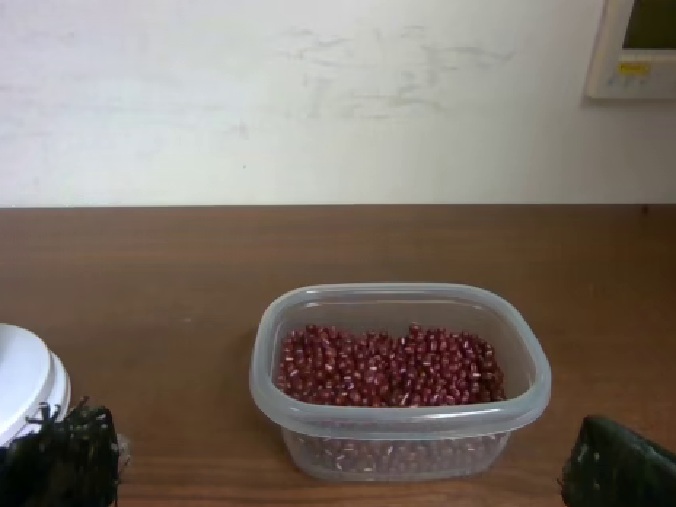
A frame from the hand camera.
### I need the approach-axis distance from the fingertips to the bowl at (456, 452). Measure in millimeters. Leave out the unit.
117

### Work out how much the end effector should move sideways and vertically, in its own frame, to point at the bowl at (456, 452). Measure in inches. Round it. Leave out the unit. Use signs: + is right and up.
+2, -5

